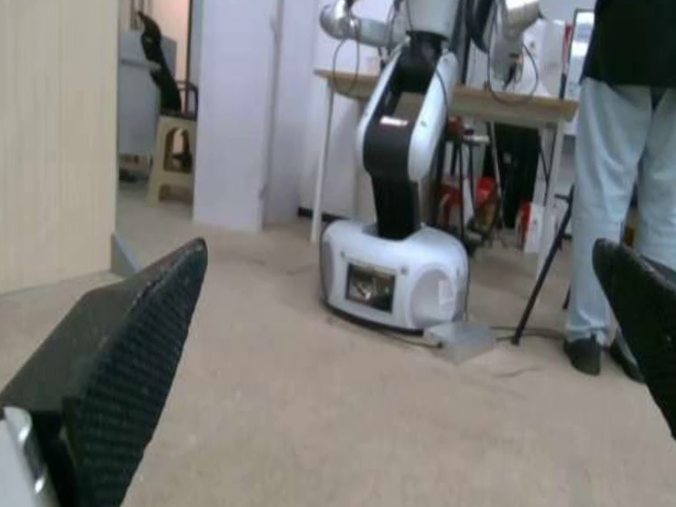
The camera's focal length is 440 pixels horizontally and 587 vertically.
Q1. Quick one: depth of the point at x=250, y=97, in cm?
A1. The camera is 188.2 centimetres from the point at x=250, y=97.

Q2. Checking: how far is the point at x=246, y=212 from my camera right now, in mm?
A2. Approximately 1985 millimetres.

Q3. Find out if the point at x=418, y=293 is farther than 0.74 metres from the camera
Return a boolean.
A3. True

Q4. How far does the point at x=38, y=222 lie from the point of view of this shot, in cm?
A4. 114.1 centimetres from the camera.

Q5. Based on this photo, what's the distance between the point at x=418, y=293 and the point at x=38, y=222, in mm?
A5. 982 millimetres

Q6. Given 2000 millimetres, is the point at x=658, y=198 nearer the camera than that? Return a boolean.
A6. True

